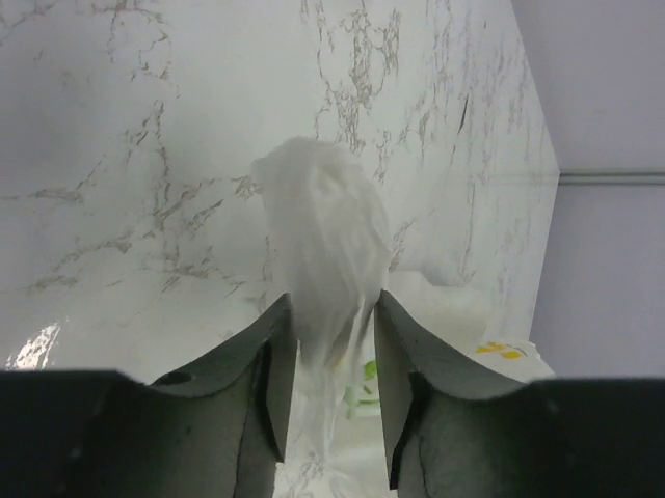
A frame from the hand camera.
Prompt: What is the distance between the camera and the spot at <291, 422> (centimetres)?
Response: Measured from the camera, the spot at <291, 422> is 27.2 cm away.

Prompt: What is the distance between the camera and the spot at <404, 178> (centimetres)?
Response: Measured from the camera, the spot at <404, 178> is 35.7 cm away.

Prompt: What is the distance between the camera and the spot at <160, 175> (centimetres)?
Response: Measured from the camera, the spot at <160, 175> is 18.5 cm away.

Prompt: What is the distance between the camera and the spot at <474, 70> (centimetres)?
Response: Measured from the camera, the spot at <474, 70> is 45.4 cm away.

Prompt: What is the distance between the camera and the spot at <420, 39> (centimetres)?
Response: Measured from the camera, the spot at <420, 39> is 35.4 cm away.

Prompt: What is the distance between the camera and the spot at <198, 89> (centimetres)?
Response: Measured from the camera, the spot at <198, 89> is 19.5 cm away.

